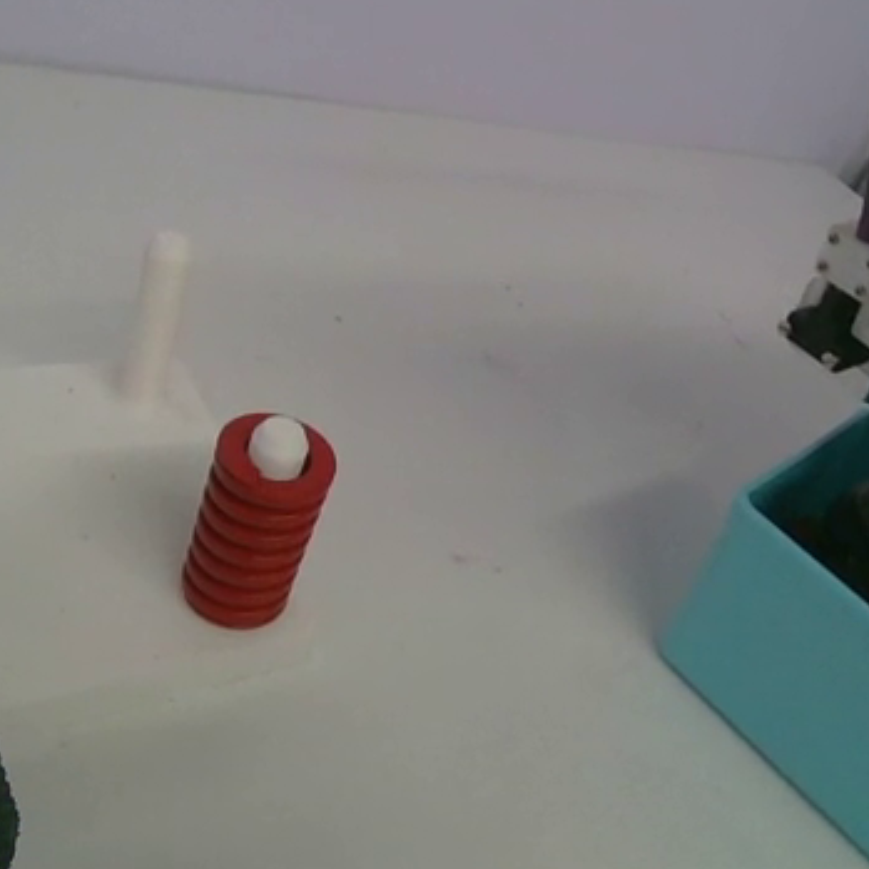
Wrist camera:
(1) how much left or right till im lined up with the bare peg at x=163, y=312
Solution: About 8.5 cm to the left, I think.
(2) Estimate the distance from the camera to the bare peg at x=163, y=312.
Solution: 28.7 cm or so.
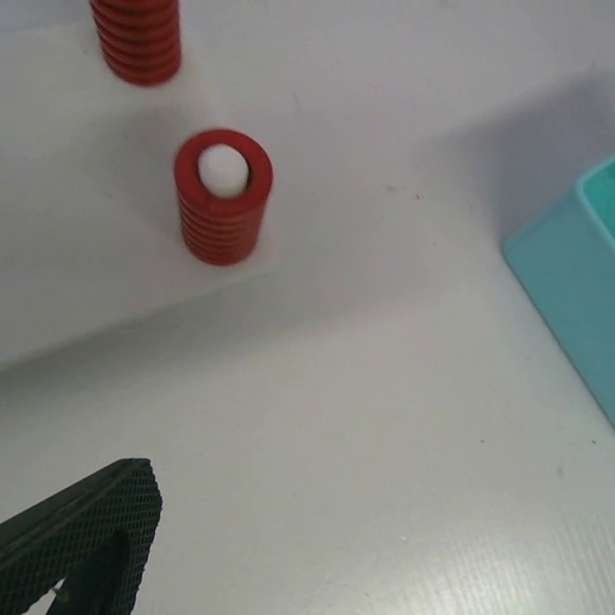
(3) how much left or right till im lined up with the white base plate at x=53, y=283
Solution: About 12.0 cm to the left, I think.
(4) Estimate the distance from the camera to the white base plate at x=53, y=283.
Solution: 17.9 cm or so.
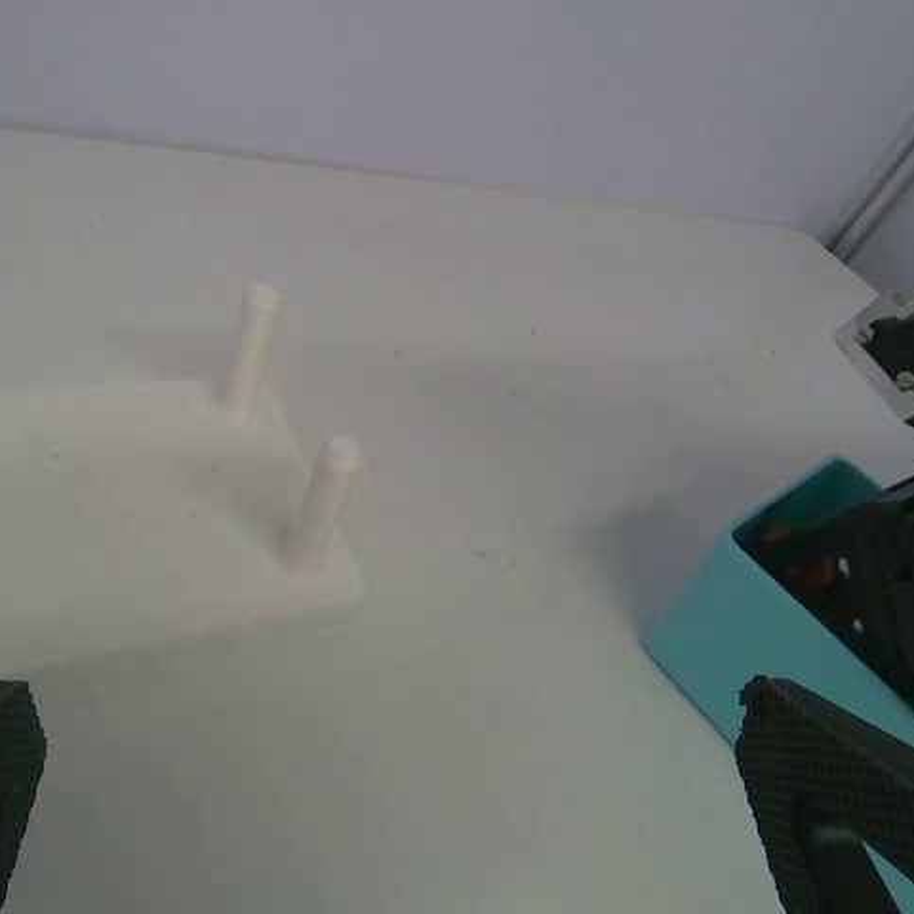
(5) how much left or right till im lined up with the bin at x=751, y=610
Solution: About 12.7 cm to the right, I think.
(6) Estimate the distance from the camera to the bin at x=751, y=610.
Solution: 25.4 cm or so.
